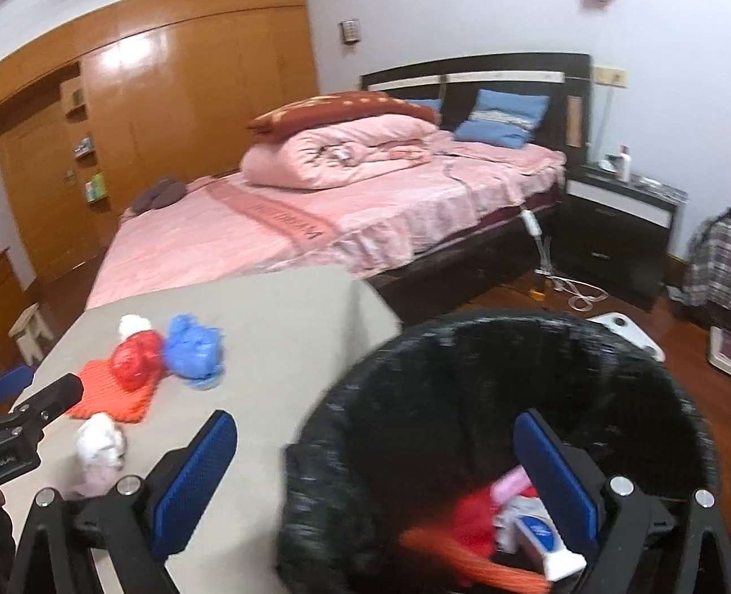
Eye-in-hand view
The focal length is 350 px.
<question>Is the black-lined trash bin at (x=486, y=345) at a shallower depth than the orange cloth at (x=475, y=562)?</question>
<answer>No</answer>
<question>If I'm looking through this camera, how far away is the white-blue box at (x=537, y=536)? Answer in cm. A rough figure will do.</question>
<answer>23 cm</answer>
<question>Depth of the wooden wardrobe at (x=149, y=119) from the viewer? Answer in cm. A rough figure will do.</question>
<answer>234 cm</answer>
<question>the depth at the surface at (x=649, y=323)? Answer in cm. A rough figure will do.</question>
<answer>98 cm</answer>
